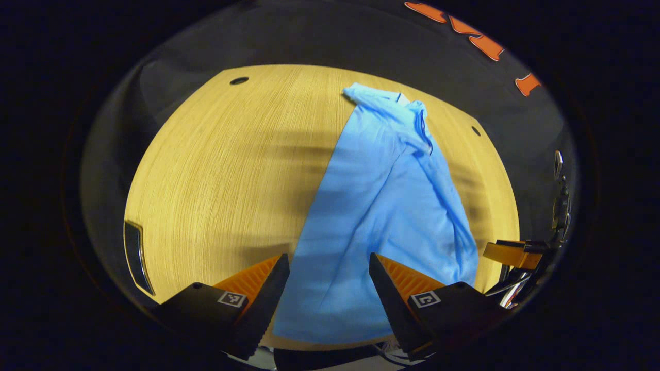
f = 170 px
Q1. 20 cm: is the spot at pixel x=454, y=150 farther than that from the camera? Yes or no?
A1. yes

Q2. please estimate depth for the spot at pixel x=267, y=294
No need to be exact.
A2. It's about 8 cm away.

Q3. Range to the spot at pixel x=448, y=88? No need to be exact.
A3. Its depth is about 37 cm.

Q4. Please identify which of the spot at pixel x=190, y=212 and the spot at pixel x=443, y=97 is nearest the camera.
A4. The spot at pixel x=190, y=212 is closer to the camera.

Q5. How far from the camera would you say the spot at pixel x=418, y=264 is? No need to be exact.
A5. It's 18 cm away.

